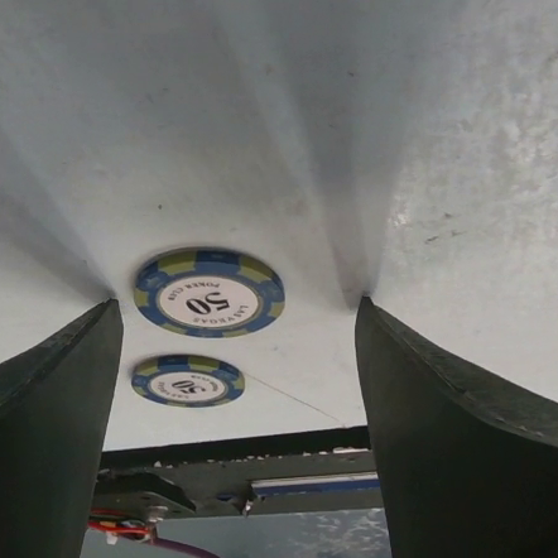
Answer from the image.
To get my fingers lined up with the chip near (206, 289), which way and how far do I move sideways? 0.8 centimeters left
